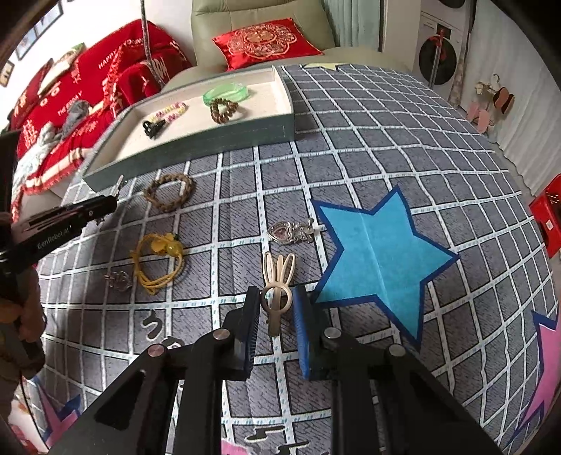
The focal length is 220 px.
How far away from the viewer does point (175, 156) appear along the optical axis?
0.210 metres

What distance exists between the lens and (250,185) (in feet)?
0.620

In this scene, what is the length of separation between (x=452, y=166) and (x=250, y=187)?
0.238 metres

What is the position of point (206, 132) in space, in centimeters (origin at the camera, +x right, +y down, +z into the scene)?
(-6.8, -10.8, 19.0)

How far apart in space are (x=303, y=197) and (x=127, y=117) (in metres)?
0.380

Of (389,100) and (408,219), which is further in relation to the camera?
(389,100)

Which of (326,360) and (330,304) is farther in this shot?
(330,304)

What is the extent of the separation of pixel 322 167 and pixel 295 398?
0.189m

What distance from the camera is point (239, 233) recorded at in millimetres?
167

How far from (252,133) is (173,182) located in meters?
0.098

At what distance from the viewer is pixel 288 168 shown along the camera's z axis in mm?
195

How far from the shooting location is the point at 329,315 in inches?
5.12

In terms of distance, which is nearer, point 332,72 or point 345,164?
point 345,164

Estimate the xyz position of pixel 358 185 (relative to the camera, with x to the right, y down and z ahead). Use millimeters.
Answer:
(74, -48, 177)

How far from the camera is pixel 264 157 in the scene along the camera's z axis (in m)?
0.206

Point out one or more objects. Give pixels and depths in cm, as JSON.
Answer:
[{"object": "small silver charm", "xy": [119, 280], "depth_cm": 15.6}, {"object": "cream bunny-ear hair clip", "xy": [279, 269], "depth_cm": 13.8}, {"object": "heart pendant", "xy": [288, 230], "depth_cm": 15.9}]

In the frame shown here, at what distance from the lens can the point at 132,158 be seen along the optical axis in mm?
197

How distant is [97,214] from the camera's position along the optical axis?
158 mm
